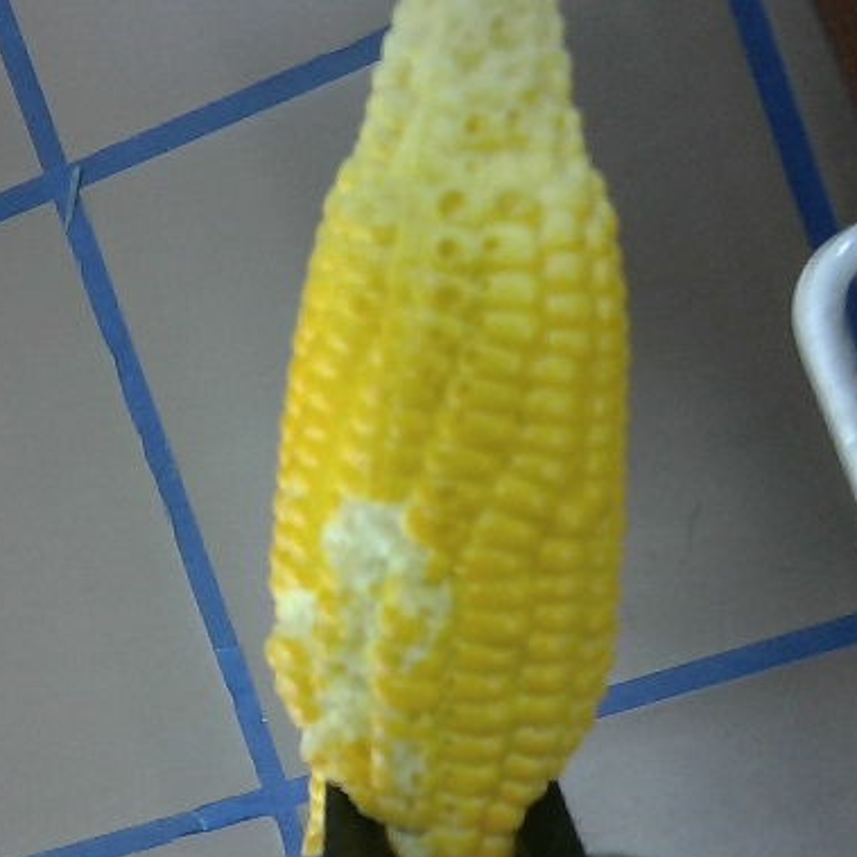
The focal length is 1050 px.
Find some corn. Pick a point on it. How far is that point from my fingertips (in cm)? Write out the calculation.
Where the fingertips would meet: pixel (435, 814), depth: about 16.0 cm
Corn: pixel (451, 503), depth: about 12.0 cm
Ahead = object depth - fingertip depth = 12.0 - 16.0 = -4.0 cm
Right of the fingertips: about -0.1 cm
Down from the fingertips: about -5.0 cm
Straight-line distance = sqrt(ahead^2 + right^2 + down^2) = sqrt((-4.0)^2 + (-0.1)^2 + (-5.0)^2) = 6.4 cm
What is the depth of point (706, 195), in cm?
35.1
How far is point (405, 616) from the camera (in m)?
0.122
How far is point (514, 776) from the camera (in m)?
0.129
